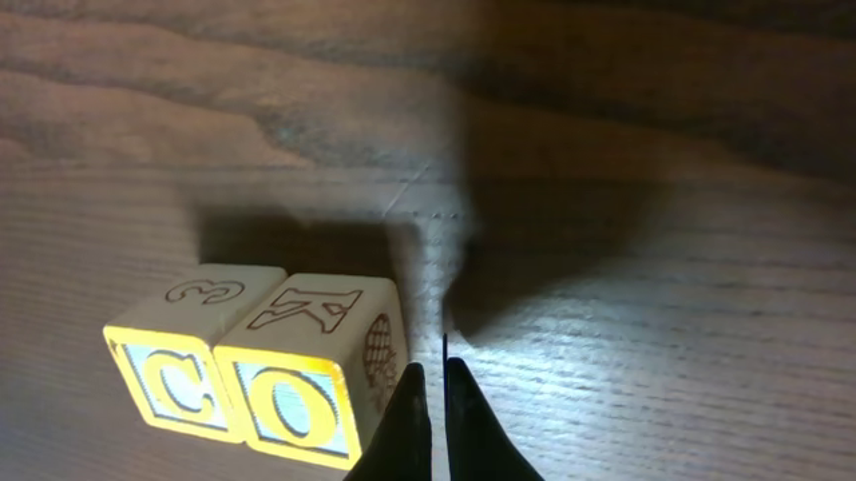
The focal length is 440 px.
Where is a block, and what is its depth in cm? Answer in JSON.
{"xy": [165, 334], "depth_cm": 9.1}
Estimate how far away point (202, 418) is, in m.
0.100
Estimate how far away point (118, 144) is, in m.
0.112
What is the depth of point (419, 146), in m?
0.089
